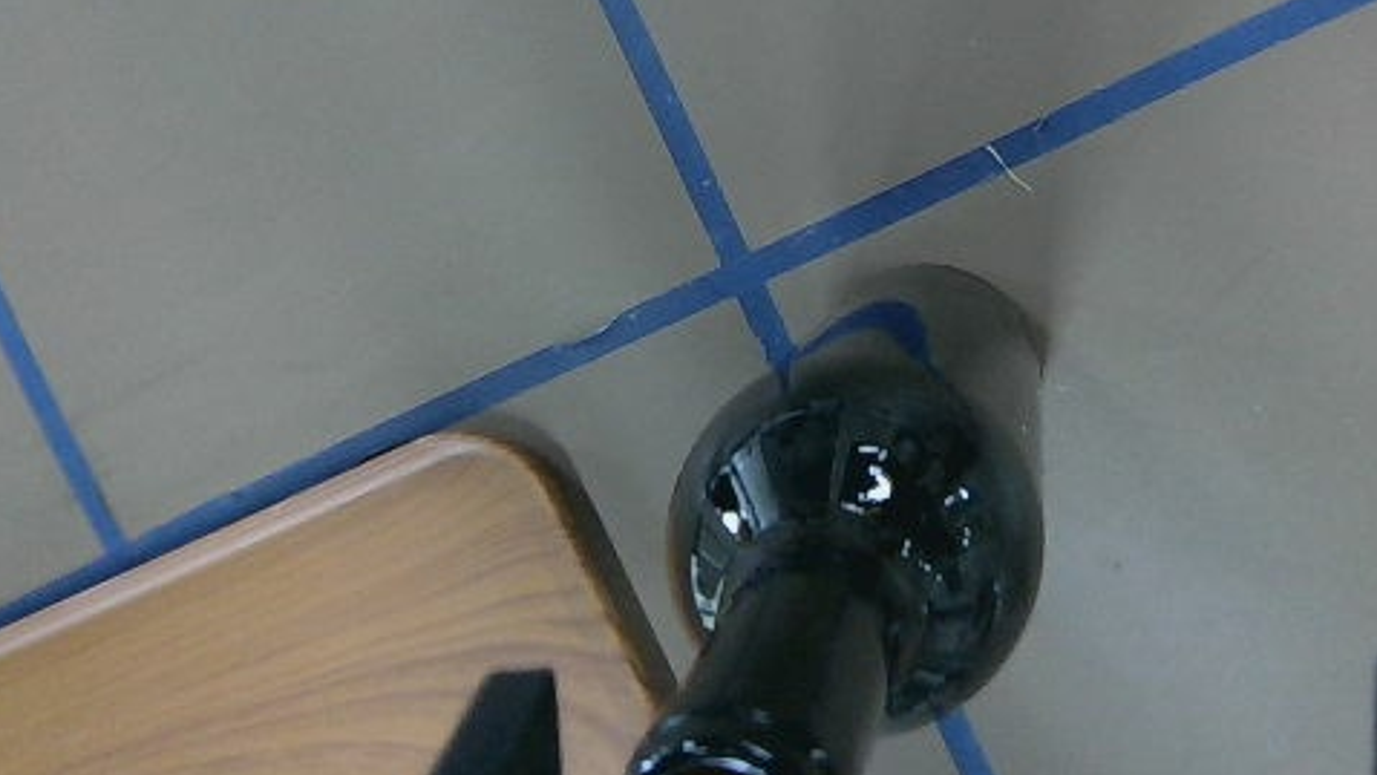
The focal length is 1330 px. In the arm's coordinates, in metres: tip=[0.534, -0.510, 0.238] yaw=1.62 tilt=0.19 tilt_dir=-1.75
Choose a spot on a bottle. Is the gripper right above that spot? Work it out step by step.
Bottle: at (865, 545)
Going straight down, the gripper lands at: (1015, 480)
Gap right in the picture: about -0.023 m
Gap up in the picture: about -0.004 m
Picture right, in the arm's axes = (cos(yaw), sin(yaw)) = (cos(1.62), sin(1.62)) = (-0.049, 0.999)
Picture up, in the arm's axes = (-sin(yaw), cos(yaw)) = (-0.999, -0.049)
Move = gap right * picture right + gap up * picture up = -0.023 * (-0.049, 0.999) + (-0.004) * (-0.999, -0.049) = (0.005, -0.023) m
New position = tip + move = (0.534, -0.510) + (0.005, -0.023) = (0.539, -0.533) m
Distance to move = sqrt(0.005^2 + (-0.023)^2) = 0.024 m
Lined up (within 0.02 m)? 0.024 >= 0.02, so no
